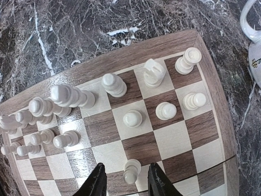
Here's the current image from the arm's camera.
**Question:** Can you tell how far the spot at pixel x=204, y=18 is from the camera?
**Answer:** approx. 151 mm

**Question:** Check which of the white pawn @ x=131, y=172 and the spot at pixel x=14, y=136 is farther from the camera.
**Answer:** the spot at pixel x=14, y=136

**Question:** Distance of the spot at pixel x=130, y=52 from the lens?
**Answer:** approx. 132 mm

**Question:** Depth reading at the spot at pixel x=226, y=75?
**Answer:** approx. 142 mm

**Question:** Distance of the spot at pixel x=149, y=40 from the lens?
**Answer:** approx. 131 mm

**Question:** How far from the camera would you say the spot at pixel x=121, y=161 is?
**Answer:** approx. 123 mm

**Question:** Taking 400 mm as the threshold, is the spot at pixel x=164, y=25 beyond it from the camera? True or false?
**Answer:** false

